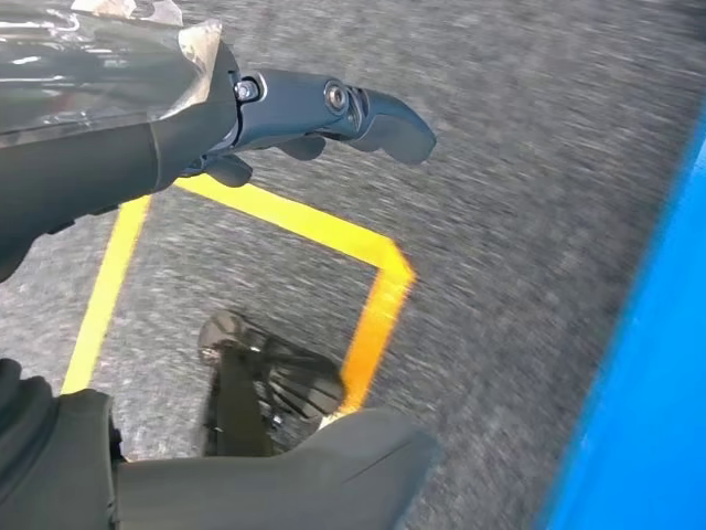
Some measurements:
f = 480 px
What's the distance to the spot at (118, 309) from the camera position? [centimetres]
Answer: around 58.9 cm
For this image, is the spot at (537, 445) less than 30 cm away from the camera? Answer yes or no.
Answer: no
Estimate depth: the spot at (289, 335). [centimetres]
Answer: around 54.6 cm
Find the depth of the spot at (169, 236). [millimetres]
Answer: around 562 mm
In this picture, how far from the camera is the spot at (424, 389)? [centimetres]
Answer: around 52.3 cm
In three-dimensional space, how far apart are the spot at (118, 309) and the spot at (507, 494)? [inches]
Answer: around 19.9 in
